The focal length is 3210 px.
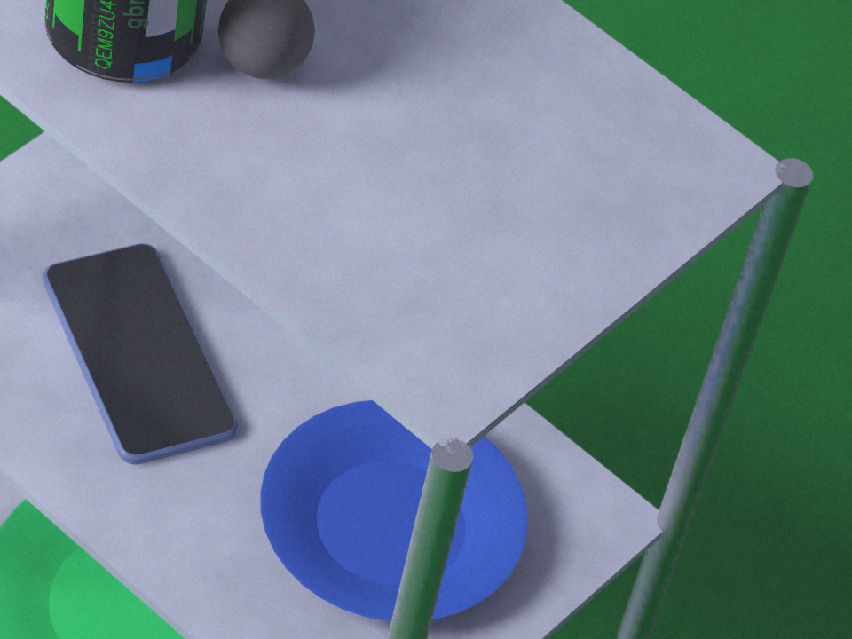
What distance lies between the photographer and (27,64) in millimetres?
1552

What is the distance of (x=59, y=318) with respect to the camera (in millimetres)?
1837

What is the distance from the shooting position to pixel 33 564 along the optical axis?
2083 millimetres

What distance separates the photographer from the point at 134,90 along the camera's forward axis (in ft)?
5.087

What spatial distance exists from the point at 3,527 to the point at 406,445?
38.5cm

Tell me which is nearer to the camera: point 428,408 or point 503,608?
point 428,408

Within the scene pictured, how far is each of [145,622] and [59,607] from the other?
0.185ft

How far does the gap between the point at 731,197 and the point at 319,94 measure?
0.207 m

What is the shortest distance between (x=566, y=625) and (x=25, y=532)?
362 millimetres

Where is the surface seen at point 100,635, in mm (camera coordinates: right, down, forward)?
(-209, 203, 2064)

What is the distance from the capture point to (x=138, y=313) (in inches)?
72.45

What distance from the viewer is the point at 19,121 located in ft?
7.671

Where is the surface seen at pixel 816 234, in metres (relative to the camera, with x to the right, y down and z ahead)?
(0.289, -0.063, 2.377)

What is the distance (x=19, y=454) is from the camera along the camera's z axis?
70.00 inches

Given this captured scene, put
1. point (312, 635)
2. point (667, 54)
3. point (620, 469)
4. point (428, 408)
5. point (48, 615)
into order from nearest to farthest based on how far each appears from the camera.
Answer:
point (428, 408), point (312, 635), point (48, 615), point (620, 469), point (667, 54)

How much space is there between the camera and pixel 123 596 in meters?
2.084

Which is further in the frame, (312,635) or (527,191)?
(312,635)

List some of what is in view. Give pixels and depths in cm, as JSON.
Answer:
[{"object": "plate", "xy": [368, 509], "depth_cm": 178.3}]
